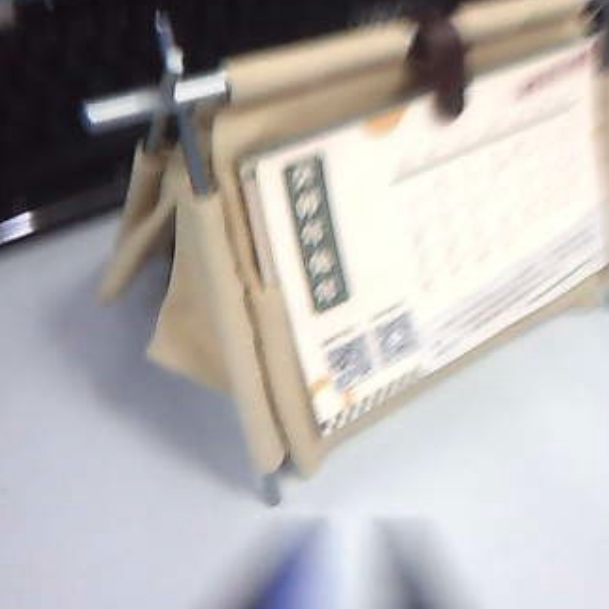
Query: how far ahead of the gripper tips is the calendar at pixel (202, 321) along its axis
Tell me briefly.
Result: Something like 0.175 m.
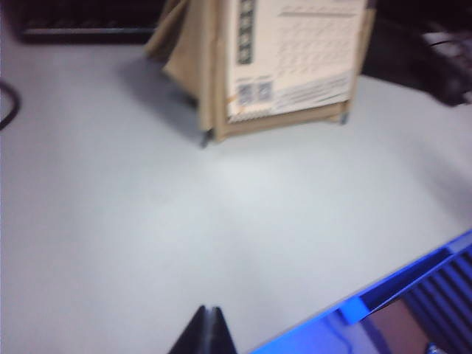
Query: how far ahead of the gripper tips is the calendar at pixel (200, 66) along its axis
Tell me briefly.
Result: Something like 0.220 m.
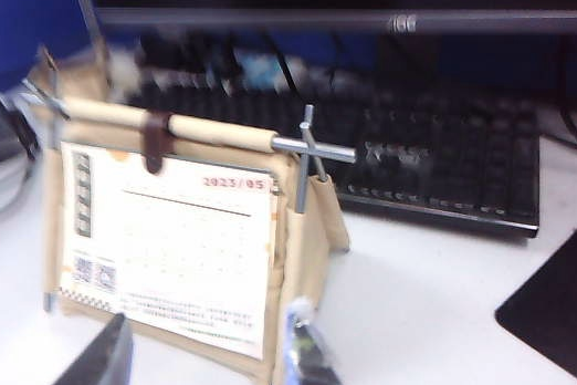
Query: how far ahead of the gripper tips is the page at pixel (171, 246) along its axis
Tell me briefly.
Result: Something like 0.168 m.
